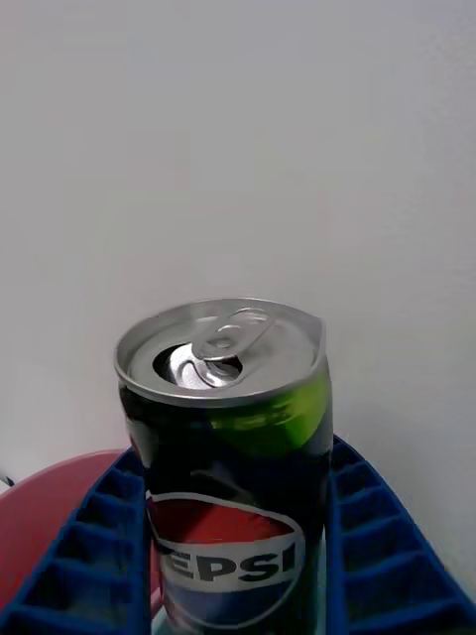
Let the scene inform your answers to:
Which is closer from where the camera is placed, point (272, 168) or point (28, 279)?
point (272, 168)

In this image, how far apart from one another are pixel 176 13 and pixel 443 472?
28.5 cm

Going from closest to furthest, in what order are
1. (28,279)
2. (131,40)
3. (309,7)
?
(309,7) < (131,40) < (28,279)

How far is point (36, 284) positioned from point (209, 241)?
0.205 meters

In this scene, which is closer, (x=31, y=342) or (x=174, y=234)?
(x=174, y=234)

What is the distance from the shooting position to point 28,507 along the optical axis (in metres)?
0.303

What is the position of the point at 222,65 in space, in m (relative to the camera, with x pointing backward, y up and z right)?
(-0.195, 0.129, -0.006)

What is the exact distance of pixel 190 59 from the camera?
20.1 centimetres

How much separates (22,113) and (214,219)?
179mm

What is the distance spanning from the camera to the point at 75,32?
230 millimetres

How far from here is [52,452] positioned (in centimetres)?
48.3

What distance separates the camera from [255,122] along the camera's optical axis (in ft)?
0.653

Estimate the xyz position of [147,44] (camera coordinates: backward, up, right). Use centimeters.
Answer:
(-20.9, 15.0, -4.7)

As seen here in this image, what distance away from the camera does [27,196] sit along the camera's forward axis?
0.317 metres

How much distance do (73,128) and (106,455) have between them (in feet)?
0.826

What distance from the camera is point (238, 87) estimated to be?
196 mm

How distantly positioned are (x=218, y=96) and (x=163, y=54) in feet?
0.131

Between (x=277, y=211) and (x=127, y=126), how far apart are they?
0.357ft

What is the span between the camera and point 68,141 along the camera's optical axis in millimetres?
265

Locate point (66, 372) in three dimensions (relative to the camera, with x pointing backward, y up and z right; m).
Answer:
(-0.384, -0.051, -0.165)

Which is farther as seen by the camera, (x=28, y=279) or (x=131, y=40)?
(x=28, y=279)

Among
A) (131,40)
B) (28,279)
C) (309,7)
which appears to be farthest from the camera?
(28,279)

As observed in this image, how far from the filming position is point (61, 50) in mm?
240
